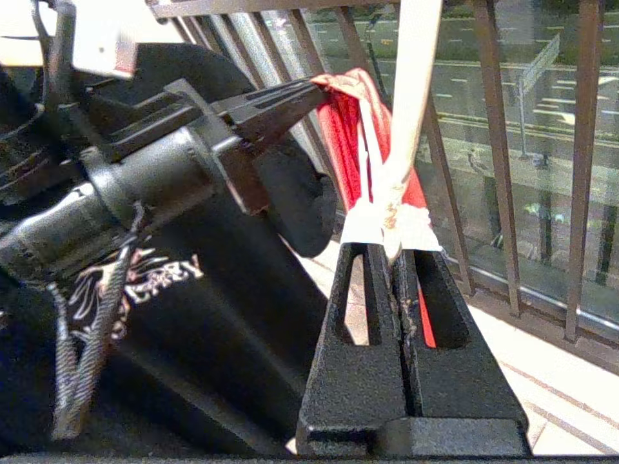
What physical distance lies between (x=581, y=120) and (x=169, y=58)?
518 mm

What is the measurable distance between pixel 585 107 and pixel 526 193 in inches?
8.65

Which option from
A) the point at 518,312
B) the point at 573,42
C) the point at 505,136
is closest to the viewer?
the point at 573,42

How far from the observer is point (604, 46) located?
0.453 meters

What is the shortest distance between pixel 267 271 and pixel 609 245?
0.556m

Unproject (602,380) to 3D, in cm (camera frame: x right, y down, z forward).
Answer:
(58.7, 29.9, 78.1)

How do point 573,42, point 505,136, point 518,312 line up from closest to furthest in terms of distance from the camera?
point 573,42, point 505,136, point 518,312

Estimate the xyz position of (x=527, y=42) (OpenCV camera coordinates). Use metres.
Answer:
(0.285, -0.249, 0.522)

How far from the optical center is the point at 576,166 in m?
0.576

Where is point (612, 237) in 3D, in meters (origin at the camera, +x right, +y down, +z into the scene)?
(0.488, 0.009, 0.627)

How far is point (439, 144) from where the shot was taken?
2.559ft

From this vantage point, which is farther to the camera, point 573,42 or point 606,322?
point 606,322

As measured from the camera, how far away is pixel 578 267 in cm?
69.1

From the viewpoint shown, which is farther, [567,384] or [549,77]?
[567,384]

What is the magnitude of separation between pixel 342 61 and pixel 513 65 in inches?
14.04

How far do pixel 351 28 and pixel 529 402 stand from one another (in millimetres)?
968

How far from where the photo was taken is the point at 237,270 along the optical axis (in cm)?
54.7

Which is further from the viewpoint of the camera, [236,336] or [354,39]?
[354,39]

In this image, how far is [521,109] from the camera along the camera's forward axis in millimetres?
602

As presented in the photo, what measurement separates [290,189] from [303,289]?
156mm

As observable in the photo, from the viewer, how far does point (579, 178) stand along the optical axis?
1.900 feet

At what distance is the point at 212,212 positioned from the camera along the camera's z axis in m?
0.513

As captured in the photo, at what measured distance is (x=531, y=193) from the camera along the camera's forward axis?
27.56 inches
